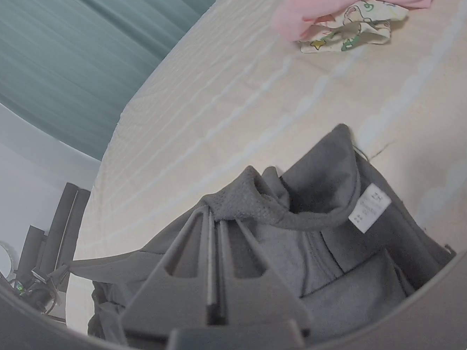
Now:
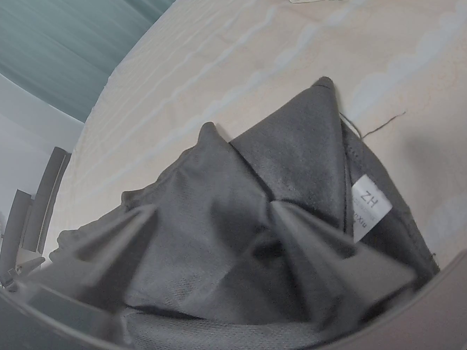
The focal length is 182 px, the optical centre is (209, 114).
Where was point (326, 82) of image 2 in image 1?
[343, 127]
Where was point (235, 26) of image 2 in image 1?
[256, 73]
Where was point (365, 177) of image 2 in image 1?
[372, 184]
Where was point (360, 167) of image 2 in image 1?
[369, 179]
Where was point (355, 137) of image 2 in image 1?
[364, 160]
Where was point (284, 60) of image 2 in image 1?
[305, 106]
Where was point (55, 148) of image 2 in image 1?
[67, 184]
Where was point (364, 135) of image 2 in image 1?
[369, 158]
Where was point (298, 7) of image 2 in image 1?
[309, 57]
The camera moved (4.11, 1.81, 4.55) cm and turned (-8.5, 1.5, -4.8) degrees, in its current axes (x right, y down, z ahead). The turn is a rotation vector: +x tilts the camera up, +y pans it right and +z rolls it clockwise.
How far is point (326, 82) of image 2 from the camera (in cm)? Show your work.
In image 1: (343, 127)
Lens distortion: too large to triangulate
Depth by eye ≈ 9.8 cm
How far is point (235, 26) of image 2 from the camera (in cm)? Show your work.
In image 1: (256, 73)
Lens distortion: too large to triangulate
Depth by eye ≈ 23.9 cm
